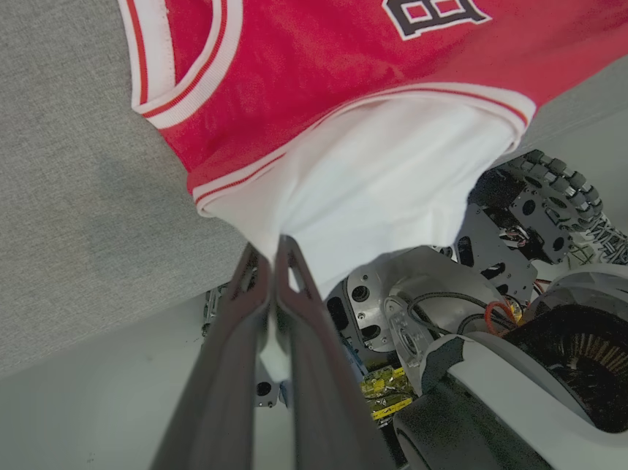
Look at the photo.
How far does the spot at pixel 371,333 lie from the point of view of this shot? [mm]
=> approximately 584 millimeters
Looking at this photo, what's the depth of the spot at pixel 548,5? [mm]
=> approximately 243 millimeters
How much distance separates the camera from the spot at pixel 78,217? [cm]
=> approximately 19.3 centimeters
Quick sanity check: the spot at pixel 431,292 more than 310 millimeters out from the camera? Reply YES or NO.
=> YES
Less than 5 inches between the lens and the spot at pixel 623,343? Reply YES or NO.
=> NO
